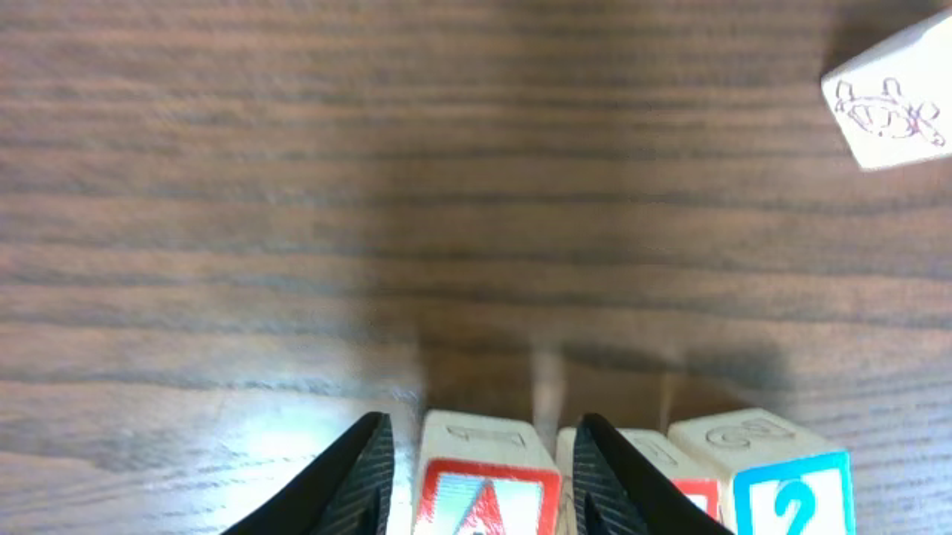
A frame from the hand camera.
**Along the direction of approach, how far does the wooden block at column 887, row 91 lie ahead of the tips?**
That'd be 2.4 in.

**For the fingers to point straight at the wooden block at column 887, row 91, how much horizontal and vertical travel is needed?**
Slide 4.2 in to the right and 2.3 in up.

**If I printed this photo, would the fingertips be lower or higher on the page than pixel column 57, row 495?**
In the photo, the fingertips appear higher than pixel column 57, row 495.

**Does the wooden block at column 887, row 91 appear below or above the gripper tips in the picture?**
In the picture, the wooden block at column 887, row 91 is above the gripper tips.

